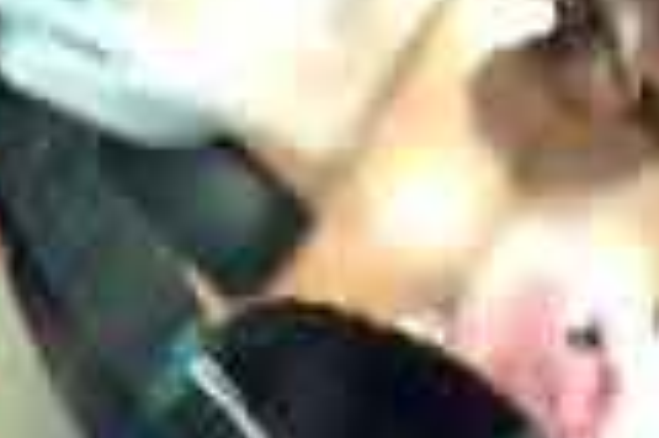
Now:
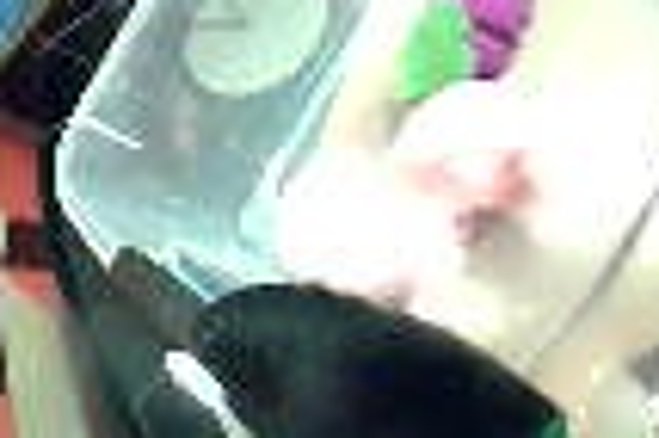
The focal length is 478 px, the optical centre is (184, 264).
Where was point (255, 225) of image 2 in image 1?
[65, 14]
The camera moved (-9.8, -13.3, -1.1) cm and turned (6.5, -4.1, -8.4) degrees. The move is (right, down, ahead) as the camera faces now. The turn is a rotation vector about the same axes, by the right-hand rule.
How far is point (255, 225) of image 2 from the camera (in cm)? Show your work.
Same point in image 1: (65, 14)
Lens distortion: too large to triangulate
Estimated depth ≈ 37.6 cm
